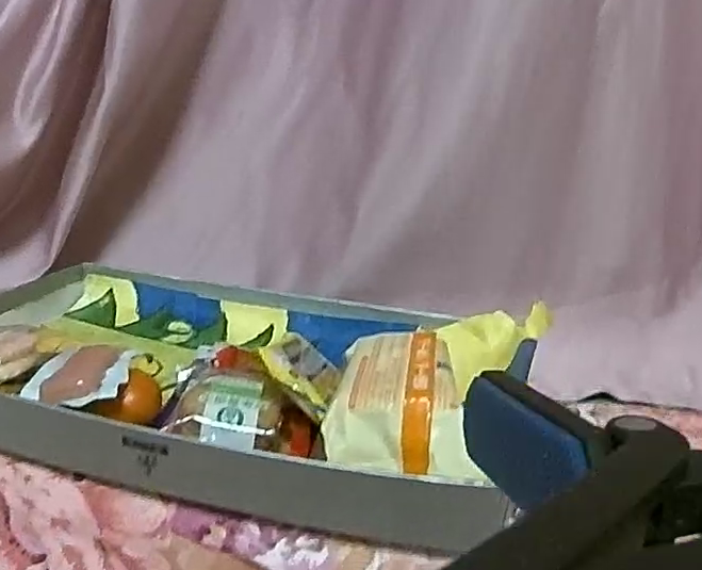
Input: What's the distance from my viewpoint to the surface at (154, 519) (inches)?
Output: 14.3 inches.
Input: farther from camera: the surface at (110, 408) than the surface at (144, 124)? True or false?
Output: False.
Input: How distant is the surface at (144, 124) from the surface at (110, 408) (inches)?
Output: 12.8 inches.
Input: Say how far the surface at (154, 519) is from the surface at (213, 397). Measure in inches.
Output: 2.6 inches.
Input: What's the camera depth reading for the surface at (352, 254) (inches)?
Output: 25.4 inches.
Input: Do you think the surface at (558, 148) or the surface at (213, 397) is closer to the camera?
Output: The surface at (213, 397).
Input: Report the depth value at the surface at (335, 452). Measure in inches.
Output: 13.8 inches.
